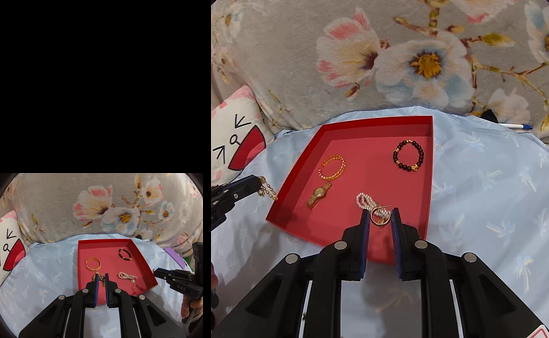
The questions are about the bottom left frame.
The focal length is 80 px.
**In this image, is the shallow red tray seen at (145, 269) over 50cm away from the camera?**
no

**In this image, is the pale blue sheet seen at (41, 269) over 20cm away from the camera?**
yes

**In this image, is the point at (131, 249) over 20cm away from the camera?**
yes

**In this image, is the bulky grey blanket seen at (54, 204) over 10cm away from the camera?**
yes

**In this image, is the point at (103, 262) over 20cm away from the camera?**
yes

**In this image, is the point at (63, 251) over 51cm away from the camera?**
no

